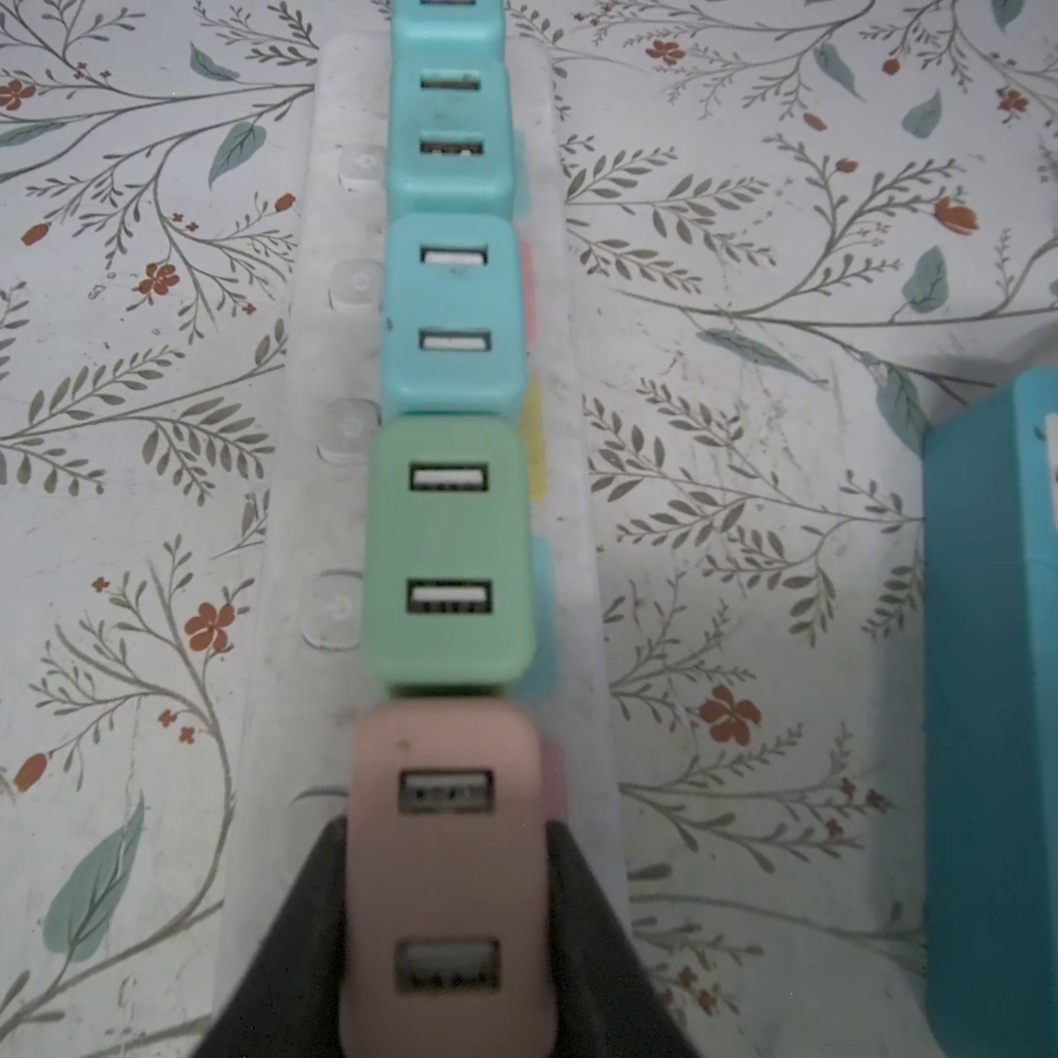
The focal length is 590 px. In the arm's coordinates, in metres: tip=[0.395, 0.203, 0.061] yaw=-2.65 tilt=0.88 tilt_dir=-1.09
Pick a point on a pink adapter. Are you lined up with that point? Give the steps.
Pink adapter: at (446, 871)
Spot straight below the gripper: (442, 853)
Offset right in the image ~ 0.001 m
Offset up in the image ~ 0.000 m
Image right, in the arm's axes = (cos(yaw), sin(yaw)) = (cos(-2.65), sin(-2.65)) = (-0.882, -0.472)
Image up, in the arm's axes = (-sin(yaw), cos(yaw)) = (0.472, -0.882)
Move = offset right * image right + offset up * image up = 0.001 * (-0.882, -0.472) + 0.000 * (0.472, -0.882) = (-0.001, 0.000) m
New position = tip + move = (0.395, 0.203) + (-0.001, 0.000) = (0.394, 0.203) m
Distance to move = sqrt((-0.001)**2 + 0.000**2) = 0.001 m
Lined up (within 0.02 m)? 0.001 < 0.02, so yes
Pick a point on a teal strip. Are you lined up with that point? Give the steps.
Teal strip: at (990, 778)
Spot straight below the gripper: (442, 853)
Offset right in the image ~ 0.126 m
Offset up in the image ~ 0.010 m
Image right, in the arm's axes = (cos(yaw), sin(yaw)) = (cos(-2.65), sin(-2.65)) = (-0.882, -0.472)
Image up, in the arm's axes = (-sin(yaw), cos(yaw)) = (0.472, -0.882)
Move = offset right * image right + offset up * image up = 0.126 * (-0.882, -0.472) + 0.010 * (0.472, -0.882) = (-0.106, -0.068) m
New position = tip + move = (0.395, 0.203) + (-0.106, -0.068) = (0.289, 0.135) m
Distance to move = sqrt((-0.106)**2 + (-0.068)**2) = 0.126 m
Lined up (within 0.02 m)? 0.126 >= 0.02, so no
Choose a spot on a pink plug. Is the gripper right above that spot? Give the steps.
Pink plug: at (446, 733)
Spot straight below the gripper: (442, 853)
Offset right in the image ~ 0.000 m
Offset up in the image ~ 0.016 m
Image right, in the arm's axes = (cos(yaw), sin(yaw)) = (cos(-2.65), sin(-2.65)) = (-0.882, -0.472)
Image up, in the arm's axes = (-sin(yaw), cos(yaw)) = (0.472, -0.882)
Move = offset right * image right + offset up * image up = 0.000 * (-0.882, -0.472) + 0.016 * (0.472, -0.882) = (0.008, -0.014) m
New position = tip + move = (0.395, 0.203) + (0.008, -0.014) = (0.403, 0.189) m
Distance to move = sqrt(0.008**2 + (-0.014)**2) = 0.016 m
Lined up (within 0.02 m)? 0.016 < 0.02, so yes
